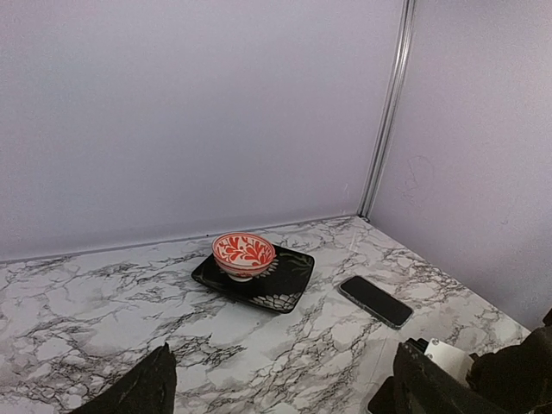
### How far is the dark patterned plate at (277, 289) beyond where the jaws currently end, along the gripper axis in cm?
35.0 cm

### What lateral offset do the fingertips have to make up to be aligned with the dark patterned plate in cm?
left 0.9 cm

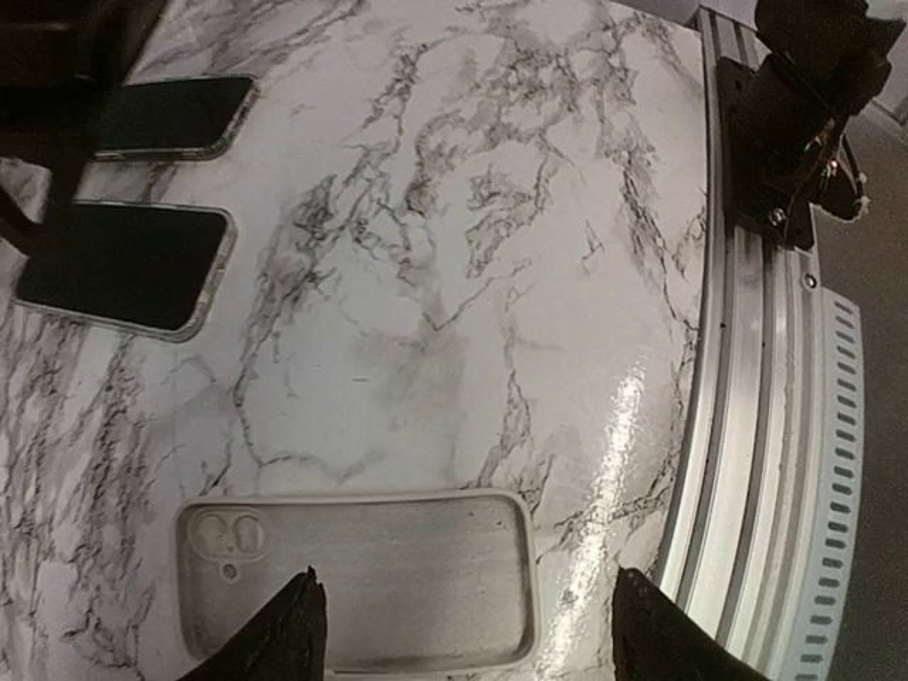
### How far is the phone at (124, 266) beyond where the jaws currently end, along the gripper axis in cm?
14.9 cm

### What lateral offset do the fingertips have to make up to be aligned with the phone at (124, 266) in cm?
left 18.4 cm

